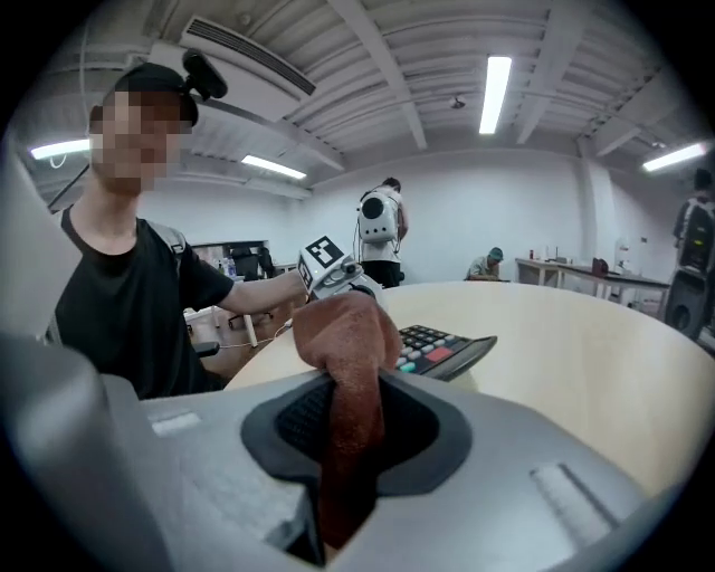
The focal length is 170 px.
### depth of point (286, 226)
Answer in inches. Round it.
From the lens, point (286, 226) is about 177 in away.

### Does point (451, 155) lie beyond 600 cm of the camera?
no

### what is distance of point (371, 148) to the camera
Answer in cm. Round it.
Point (371, 148) appears at a camera distance of 295 cm.

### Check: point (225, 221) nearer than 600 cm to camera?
yes

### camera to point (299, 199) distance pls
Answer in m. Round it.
Point (299, 199) sits 4.27 m from the camera.

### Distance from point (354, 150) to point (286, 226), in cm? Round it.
The actual distance between point (286, 226) and point (354, 150) is close to 274 cm.

